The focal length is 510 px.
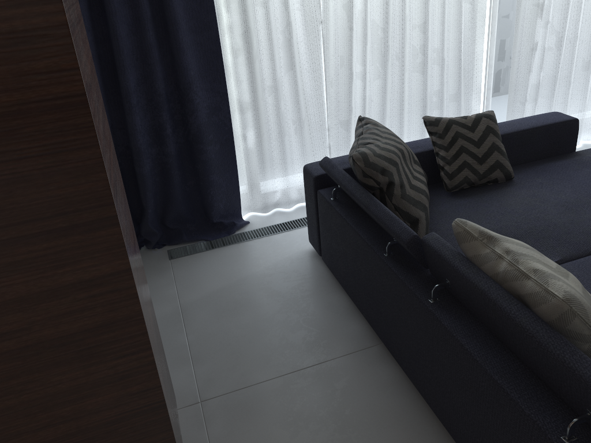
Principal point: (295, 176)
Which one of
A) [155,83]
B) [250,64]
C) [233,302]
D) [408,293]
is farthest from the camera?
[250,64]

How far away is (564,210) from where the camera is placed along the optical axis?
7.54 ft

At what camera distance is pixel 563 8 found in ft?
10.9

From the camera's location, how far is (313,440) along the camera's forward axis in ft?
5.64

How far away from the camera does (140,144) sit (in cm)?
268

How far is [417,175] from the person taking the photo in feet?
7.47

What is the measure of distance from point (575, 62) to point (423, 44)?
3.95 ft

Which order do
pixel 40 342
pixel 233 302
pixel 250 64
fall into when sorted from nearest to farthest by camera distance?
1. pixel 40 342
2. pixel 233 302
3. pixel 250 64

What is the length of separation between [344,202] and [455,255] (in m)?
0.80

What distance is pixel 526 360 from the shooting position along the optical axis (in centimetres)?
135

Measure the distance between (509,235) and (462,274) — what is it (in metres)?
0.77

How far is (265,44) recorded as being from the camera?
2834mm

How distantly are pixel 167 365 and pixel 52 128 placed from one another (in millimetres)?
1109

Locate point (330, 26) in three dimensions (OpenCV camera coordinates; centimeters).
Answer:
(20, -86, 292)

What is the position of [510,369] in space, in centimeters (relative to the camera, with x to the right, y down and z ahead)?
(57, 52, 136)

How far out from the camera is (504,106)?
12.2 ft

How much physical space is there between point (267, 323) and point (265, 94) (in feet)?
4.36

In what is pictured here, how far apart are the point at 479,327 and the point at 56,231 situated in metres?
1.19

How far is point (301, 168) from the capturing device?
125 inches

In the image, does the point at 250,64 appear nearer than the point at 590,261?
No

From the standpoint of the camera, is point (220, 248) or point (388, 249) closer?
point (388, 249)

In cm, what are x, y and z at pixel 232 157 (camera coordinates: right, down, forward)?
(-37, -11, 296)

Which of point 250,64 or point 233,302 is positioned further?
point 250,64
